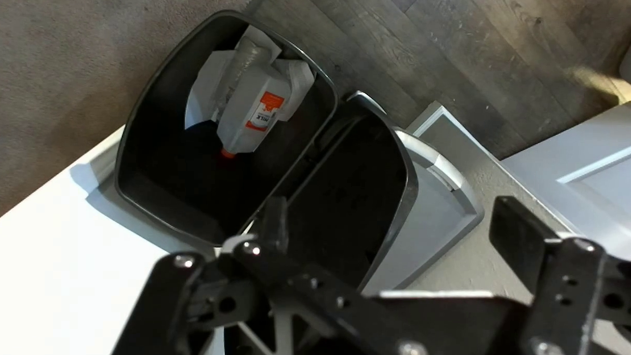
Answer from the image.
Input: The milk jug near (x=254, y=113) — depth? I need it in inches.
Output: I'd say 36.4 in.
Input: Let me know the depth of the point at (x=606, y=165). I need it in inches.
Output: 42.8 in from the camera.
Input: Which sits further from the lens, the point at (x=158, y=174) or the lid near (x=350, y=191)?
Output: The point at (x=158, y=174), it's more distant.
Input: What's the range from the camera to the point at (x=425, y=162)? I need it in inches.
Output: 25.2 in, roughly.
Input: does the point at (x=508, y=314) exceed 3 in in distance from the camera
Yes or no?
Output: Yes.
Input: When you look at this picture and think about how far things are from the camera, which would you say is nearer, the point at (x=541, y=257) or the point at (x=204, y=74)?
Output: The point at (x=541, y=257), it seems.
